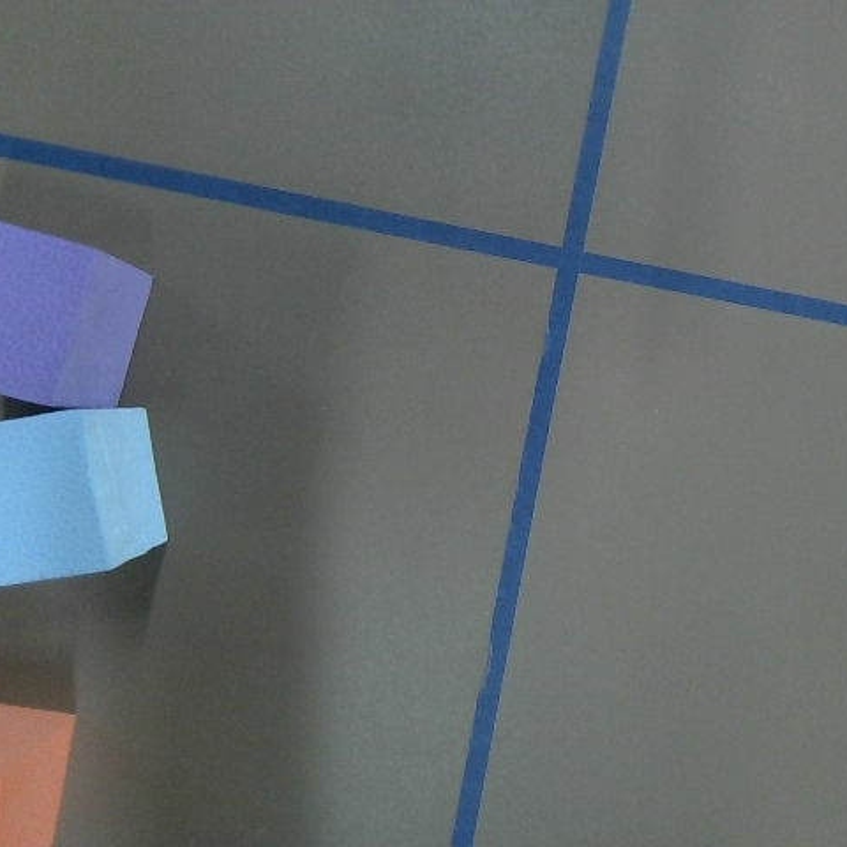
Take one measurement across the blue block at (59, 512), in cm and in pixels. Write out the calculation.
Physical span ≈ 6.1 cm
Edge pixels: (45, 413), (69, 577)
Span in the image = √((69 − 45)² + (577 − 413)²) = 166 px
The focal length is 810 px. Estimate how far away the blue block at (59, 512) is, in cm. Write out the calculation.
Depth = focal length × physical span / span in the image = 810 × 6.1 / 166 = 29.8 cm
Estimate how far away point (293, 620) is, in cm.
36.7
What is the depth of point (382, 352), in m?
0.369
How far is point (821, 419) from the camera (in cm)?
39.4
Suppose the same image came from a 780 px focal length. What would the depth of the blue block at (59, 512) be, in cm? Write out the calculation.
Depth = focal length × physical span / span in the image = 780 × 6.1 / 166 = 28.7 cm
